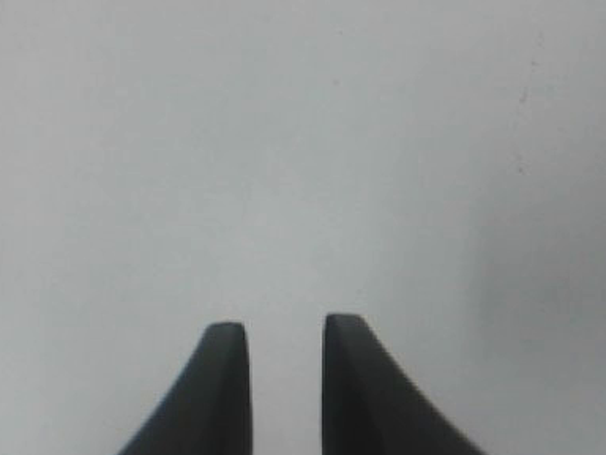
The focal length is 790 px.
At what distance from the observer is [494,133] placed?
244 millimetres

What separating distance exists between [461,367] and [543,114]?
80 mm

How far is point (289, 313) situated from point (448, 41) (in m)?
0.10

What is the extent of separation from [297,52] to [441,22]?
4.7 cm

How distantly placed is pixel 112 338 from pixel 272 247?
63 millimetres

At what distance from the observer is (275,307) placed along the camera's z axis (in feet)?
0.83

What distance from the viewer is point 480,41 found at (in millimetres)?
247

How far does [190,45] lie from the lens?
26.4cm

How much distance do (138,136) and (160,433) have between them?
0.634 ft

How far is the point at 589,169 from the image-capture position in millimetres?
239

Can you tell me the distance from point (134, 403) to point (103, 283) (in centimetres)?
4.1

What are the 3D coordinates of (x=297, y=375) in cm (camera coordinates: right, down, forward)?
(-0.2, 4.6, 25.1)

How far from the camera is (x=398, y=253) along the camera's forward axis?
0.813ft

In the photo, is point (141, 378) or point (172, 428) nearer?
point (172, 428)

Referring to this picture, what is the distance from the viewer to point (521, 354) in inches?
9.46

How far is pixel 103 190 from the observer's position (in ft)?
0.88

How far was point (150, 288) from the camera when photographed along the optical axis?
0.862 feet

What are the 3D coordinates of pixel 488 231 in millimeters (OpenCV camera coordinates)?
(56, 1, 243)

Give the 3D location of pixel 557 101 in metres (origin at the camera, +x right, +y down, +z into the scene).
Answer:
(0.077, -0.038, 0.242)

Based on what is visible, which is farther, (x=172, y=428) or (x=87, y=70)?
(x=87, y=70)
